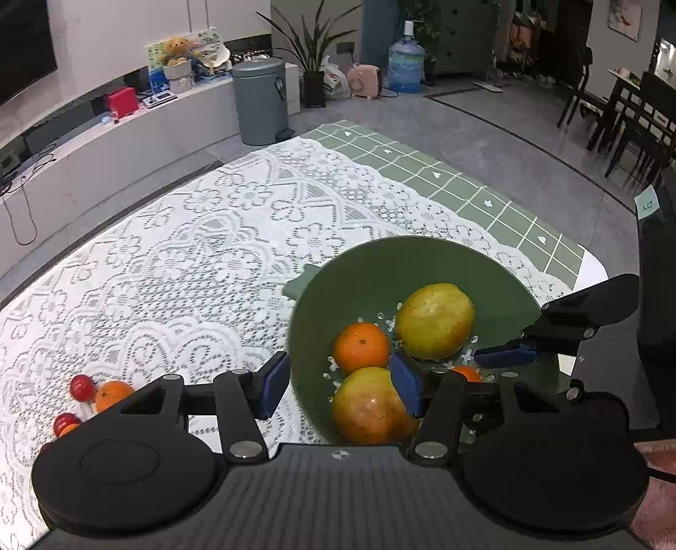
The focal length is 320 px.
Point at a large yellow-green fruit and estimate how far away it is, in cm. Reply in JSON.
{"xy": [435, 320], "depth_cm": 23.9}
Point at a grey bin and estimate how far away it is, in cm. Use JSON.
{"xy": [259, 81], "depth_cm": 113.4}
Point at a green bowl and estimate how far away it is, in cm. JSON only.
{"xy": [364, 283], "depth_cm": 26.6}
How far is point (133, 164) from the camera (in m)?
1.156
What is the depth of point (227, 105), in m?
1.315
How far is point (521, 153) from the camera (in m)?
1.501
